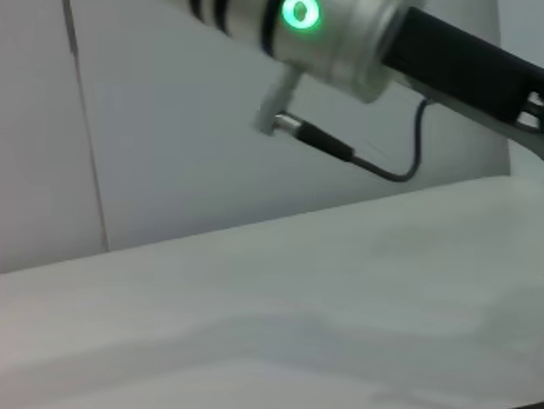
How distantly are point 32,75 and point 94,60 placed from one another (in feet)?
0.15

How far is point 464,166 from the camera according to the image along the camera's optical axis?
3.001ft

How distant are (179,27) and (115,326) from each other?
0.25 m

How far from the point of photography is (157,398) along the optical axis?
0.53 meters

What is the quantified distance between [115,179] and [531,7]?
353mm

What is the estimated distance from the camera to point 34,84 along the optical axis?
742 mm

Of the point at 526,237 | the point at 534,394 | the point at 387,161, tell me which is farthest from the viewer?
the point at 387,161

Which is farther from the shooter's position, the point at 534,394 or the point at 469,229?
the point at 469,229

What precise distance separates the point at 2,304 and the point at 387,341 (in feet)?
0.89

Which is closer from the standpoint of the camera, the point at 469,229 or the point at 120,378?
the point at 120,378

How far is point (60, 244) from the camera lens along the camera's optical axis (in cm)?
78.0

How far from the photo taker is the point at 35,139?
0.75 m

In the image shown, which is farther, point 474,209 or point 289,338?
point 474,209

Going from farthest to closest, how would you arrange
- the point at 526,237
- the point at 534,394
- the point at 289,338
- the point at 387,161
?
the point at 387,161, the point at 526,237, the point at 289,338, the point at 534,394

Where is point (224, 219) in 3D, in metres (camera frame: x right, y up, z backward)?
(-0.038, -0.012, -0.831)

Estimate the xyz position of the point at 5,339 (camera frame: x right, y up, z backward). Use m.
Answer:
(-0.156, -0.080, -0.628)

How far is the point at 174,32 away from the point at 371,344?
12.68 inches

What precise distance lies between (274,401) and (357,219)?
0.33 metres

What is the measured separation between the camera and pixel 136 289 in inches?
27.44

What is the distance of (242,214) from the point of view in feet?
2.75

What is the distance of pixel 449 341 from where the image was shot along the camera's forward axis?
21.84 inches

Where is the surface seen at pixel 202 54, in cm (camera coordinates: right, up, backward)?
(-5.3, 11.6, -78.5)

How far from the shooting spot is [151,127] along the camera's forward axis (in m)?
0.79
